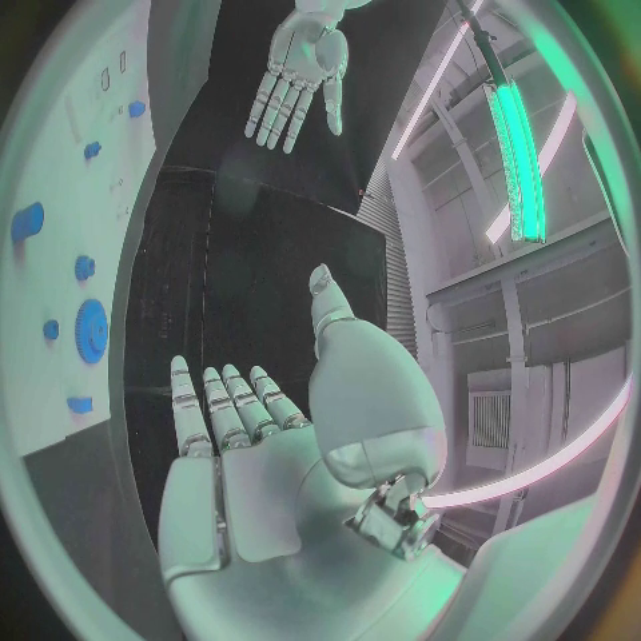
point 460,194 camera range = 73 in
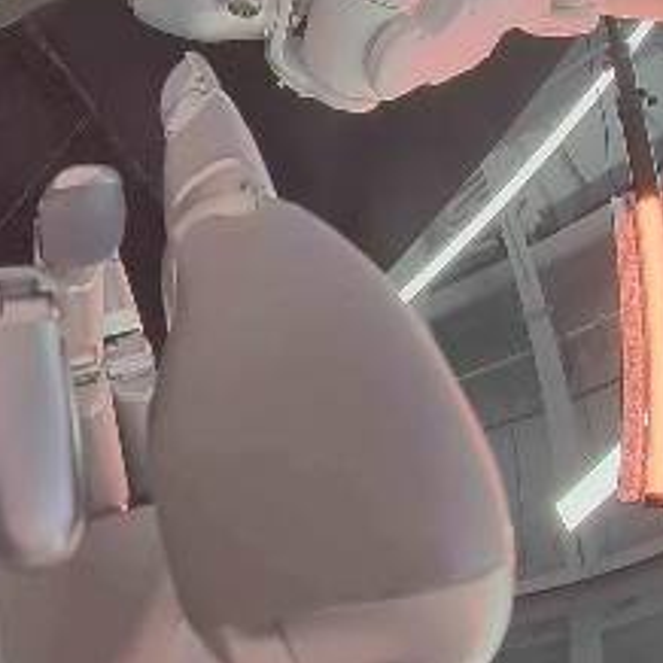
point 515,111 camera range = 54 in
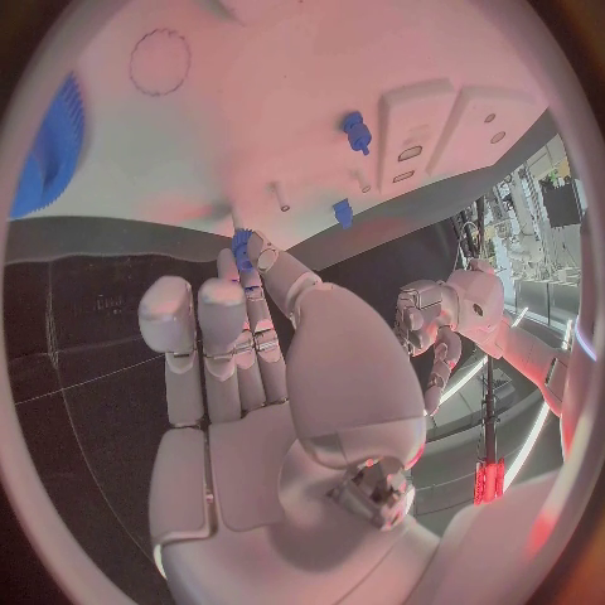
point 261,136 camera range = 3 in
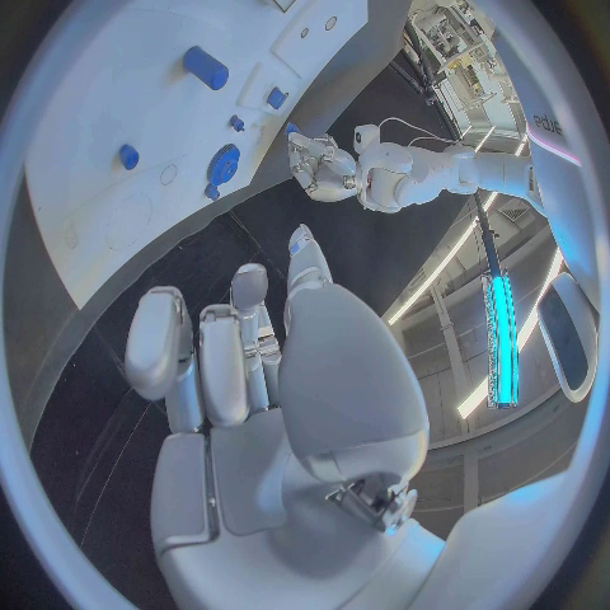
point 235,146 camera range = 8 in
